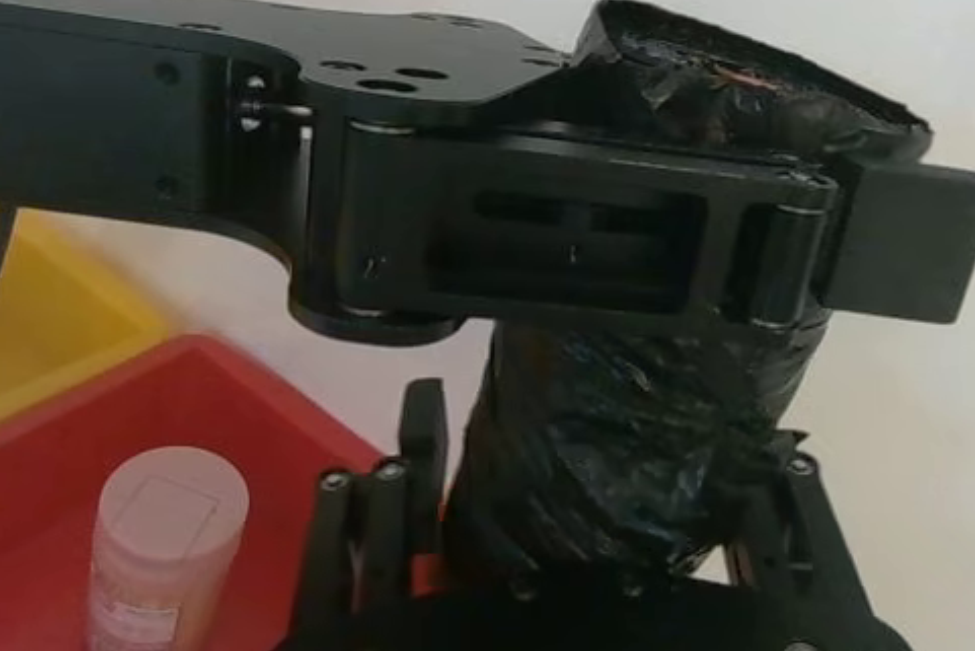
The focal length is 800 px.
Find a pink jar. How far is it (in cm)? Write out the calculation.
Location: (171, 512)
Edges: (94, 550), (221, 582)
Span in pixels = √((221 - 94)² + (582 - 550)²) = 131 px
Physical span ≈ 4.4 cm
Distance from the camera = focal length · physical span / span in pixels = 800 · 4.4 / 131 = 26.9 cm
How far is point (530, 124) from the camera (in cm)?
9.5
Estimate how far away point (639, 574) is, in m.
0.11
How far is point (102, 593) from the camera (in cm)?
27.2
